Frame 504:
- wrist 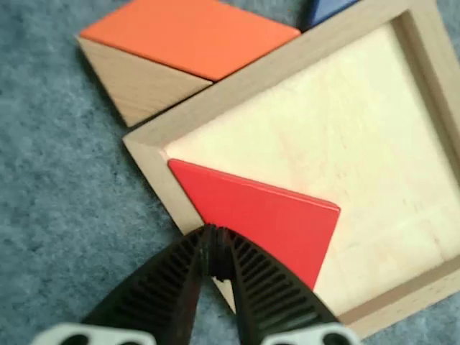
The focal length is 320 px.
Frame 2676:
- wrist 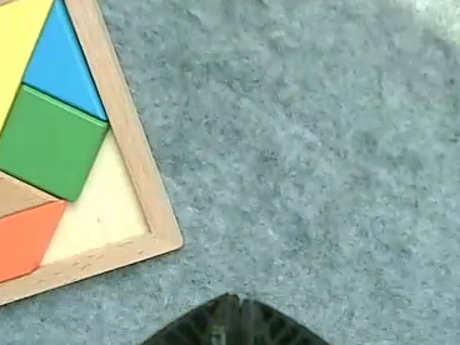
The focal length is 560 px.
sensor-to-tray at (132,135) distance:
23.1cm
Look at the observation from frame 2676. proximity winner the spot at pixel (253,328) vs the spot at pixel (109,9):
the spot at pixel (253,328)
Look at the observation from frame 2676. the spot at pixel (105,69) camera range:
22.7cm
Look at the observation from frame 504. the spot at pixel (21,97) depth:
12.0cm
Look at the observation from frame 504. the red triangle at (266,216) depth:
13.0cm
